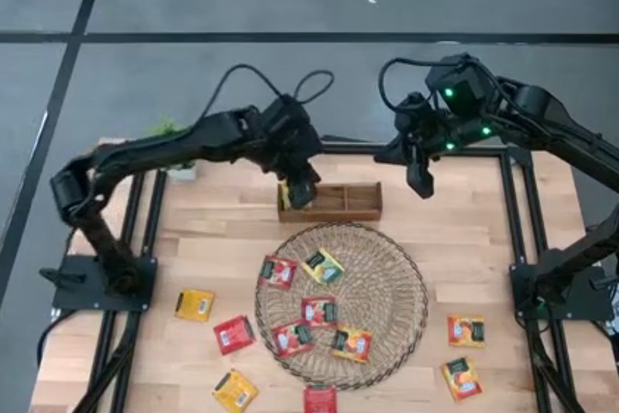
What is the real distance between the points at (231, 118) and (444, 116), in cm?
33.5
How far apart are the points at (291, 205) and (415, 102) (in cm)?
29.1
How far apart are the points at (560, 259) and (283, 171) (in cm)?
54.9
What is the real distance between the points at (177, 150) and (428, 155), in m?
0.386
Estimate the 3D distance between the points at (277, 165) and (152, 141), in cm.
22.4
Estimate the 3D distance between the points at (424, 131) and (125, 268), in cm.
62.3
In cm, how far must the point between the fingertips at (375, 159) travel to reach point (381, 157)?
2.1
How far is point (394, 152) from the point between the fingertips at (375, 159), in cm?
4.9
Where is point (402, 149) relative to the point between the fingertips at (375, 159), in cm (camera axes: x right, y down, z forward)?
3.4, -0.6, -6.8
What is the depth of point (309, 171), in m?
0.891
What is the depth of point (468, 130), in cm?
67.7
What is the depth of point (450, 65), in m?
0.638
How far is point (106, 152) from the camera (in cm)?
67.9
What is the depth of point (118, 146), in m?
0.692
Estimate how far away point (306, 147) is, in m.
0.838
